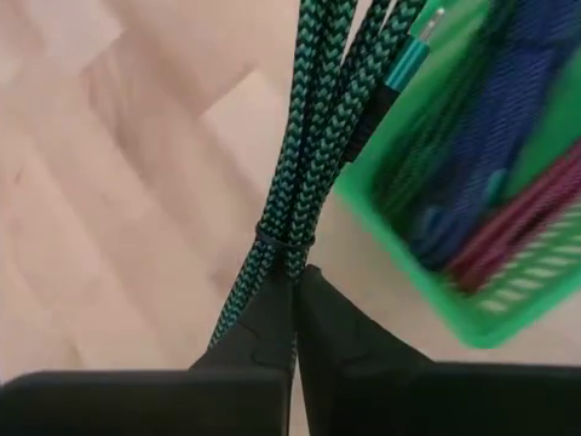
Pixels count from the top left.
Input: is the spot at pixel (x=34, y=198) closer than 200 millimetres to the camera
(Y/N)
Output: N
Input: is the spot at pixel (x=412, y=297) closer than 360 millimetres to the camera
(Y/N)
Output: Y
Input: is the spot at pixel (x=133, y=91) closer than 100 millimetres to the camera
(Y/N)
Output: N
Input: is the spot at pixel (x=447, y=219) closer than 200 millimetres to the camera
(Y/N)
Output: Y
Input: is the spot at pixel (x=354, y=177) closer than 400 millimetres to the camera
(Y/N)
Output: Y
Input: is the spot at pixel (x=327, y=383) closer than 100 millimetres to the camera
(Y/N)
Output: Y
